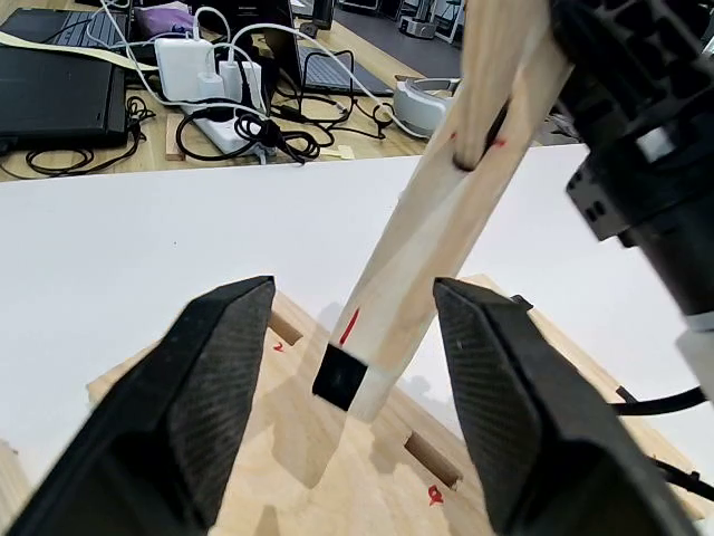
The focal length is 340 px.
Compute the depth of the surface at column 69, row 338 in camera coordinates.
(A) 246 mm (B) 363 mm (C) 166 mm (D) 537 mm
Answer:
A
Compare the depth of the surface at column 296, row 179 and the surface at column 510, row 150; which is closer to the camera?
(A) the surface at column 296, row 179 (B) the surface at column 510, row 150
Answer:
B
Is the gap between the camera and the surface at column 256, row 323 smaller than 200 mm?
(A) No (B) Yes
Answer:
B
